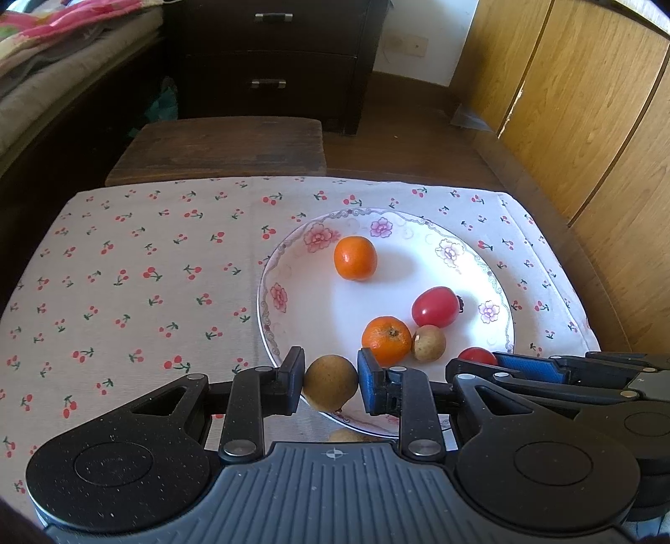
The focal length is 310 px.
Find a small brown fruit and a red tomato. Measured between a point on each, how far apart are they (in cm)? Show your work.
Small brown fruit: at (428, 343), depth ≈ 19.7 cm
Red tomato: at (436, 306), depth ≈ 21.4 cm
Offset across the image ≈ 2.5 cm
Depth offset = 21.4 - 19.7 = 1.7 cm
Total distance = √(offset across the image² + depth offset²) = √(2.5² + 1.7²) = 3.0 cm
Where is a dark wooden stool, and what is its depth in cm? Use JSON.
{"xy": [222, 147], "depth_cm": 35.1}
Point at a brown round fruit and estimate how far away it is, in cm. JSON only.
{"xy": [330, 382], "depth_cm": 13.5}
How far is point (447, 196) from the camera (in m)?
0.342
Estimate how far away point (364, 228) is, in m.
0.265
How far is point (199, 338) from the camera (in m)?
0.207
